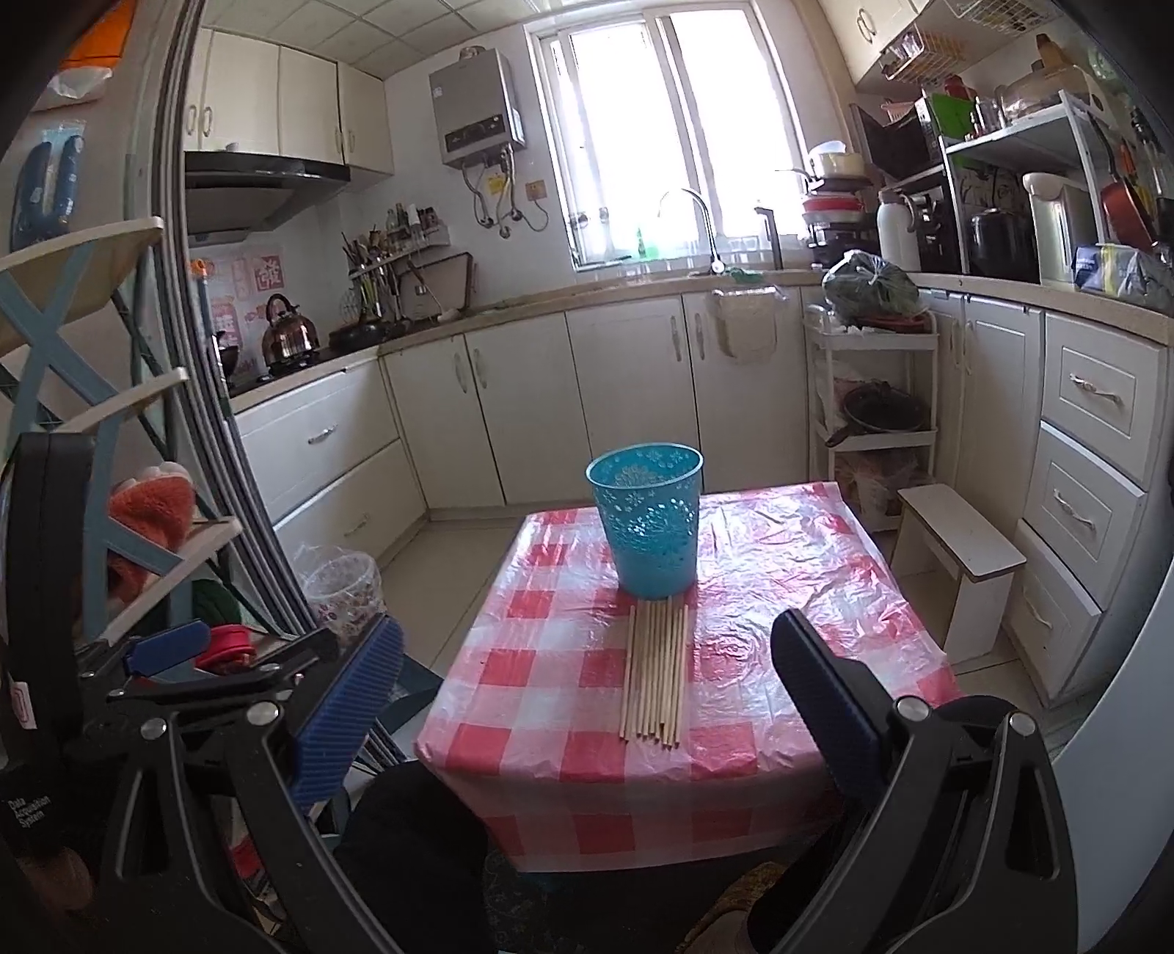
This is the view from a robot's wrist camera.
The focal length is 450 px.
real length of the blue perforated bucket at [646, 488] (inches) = 7.6
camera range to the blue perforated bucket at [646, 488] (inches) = 18.2
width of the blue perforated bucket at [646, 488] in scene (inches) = 4.3
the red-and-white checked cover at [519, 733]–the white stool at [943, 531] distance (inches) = 35.9
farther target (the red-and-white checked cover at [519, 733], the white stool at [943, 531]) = white stool
